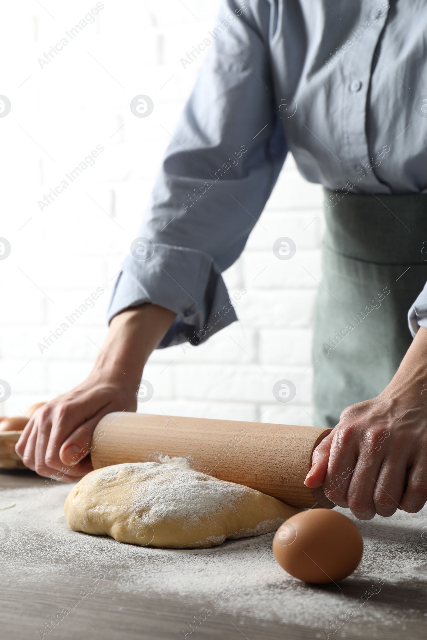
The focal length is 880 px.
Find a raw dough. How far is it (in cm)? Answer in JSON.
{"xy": [169, 506], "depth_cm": 67.2}
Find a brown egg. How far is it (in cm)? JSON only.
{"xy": [318, 546], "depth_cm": 59.5}
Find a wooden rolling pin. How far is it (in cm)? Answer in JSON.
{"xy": [217, 450], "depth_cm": 73.3}
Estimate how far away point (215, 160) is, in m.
0.93
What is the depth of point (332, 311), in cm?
99.9
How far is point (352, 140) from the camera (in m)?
0.88
